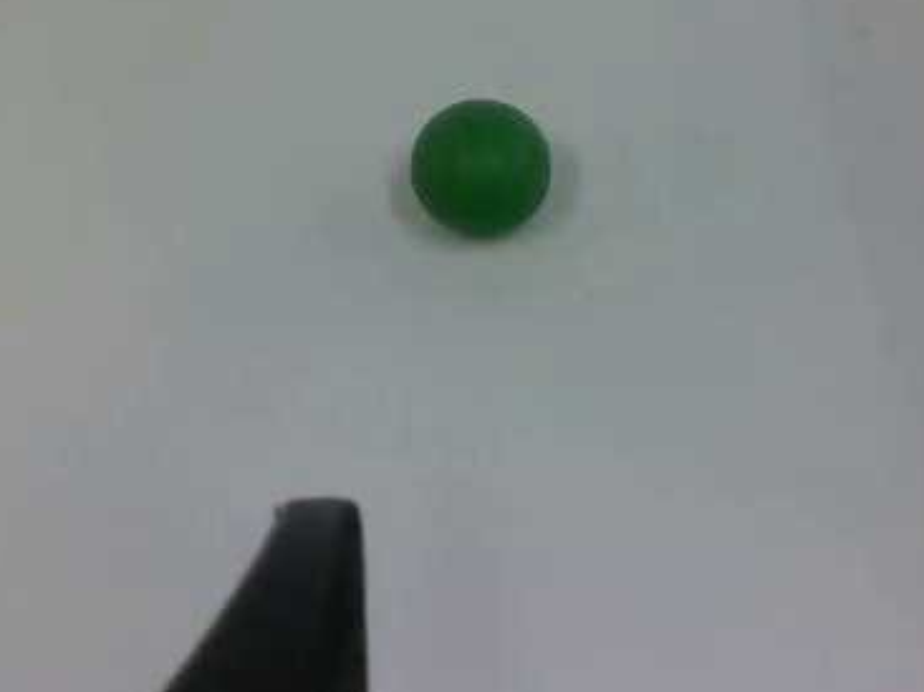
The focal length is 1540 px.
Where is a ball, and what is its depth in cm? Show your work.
Position in the image: (480, 167)
Endpoints: (480, 99), (480, 241)
Size in pixels = 241 - 99 = 142 px
Physical size ~ 4.4 cm
Depth = focal length * physical size / size in pixels = 1540 * 4.4 / 142 = 47.7 cm
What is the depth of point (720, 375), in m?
0.452
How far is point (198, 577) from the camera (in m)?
0.425
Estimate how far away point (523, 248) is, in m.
0.488
